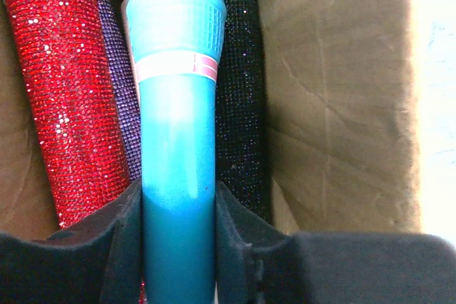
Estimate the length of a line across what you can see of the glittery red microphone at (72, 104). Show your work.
True size ≈ 3.9 cm
Edges: (33, 114), (113, 95)
Size in the image = √((113 - 33)² + (114 - 95)²) = 82 px
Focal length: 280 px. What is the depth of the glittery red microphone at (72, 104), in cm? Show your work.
Distance = focal length · true size / size in the image = 280 · 3.9 / 82 = 13.3 cm
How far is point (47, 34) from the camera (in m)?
0.123
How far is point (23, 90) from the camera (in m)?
0.138
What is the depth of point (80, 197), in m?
0.133
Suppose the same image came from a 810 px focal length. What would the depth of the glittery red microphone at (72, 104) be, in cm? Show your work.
Distance = focal length · true size / size in the image = 810 · 3.9 / 82 = 38.5 cm
